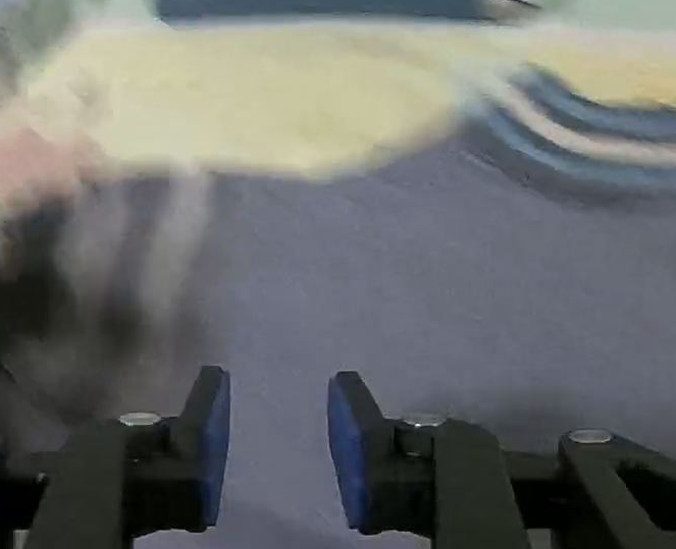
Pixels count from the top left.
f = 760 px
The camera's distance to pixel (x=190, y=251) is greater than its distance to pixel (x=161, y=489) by 0.20 metres.
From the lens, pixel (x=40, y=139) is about 0.40 metres away.
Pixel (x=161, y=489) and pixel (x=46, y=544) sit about 0.02 metres from each other.
